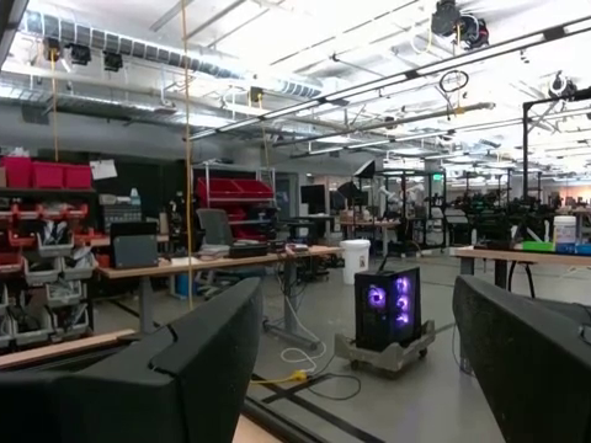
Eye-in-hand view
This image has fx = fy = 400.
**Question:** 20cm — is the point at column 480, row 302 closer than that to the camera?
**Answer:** yes

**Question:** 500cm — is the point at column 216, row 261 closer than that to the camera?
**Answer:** yes

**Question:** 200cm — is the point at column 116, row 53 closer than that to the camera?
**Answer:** no

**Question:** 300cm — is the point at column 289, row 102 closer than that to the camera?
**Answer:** no

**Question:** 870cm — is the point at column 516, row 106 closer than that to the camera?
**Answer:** yes

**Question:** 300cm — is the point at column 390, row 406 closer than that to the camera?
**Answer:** yes

